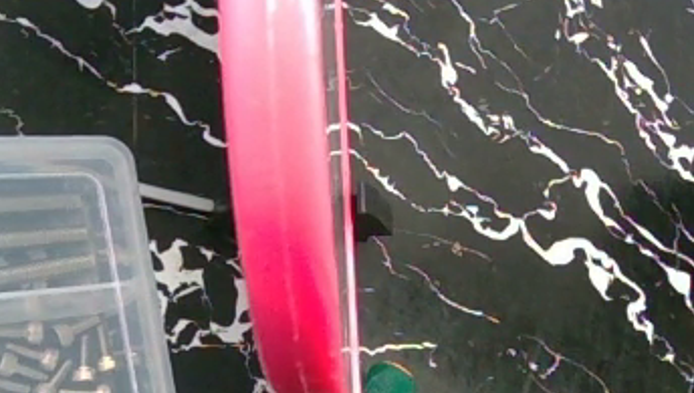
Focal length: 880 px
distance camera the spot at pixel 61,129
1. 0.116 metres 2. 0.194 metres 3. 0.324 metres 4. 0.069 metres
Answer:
3
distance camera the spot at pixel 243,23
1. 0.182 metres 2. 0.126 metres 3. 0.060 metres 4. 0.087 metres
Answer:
4
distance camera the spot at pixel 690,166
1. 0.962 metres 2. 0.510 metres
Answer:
2
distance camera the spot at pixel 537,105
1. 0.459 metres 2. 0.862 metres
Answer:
1
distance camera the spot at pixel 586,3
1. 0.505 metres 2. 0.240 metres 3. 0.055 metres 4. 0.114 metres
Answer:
1
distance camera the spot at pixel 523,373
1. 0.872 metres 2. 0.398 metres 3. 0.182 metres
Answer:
2
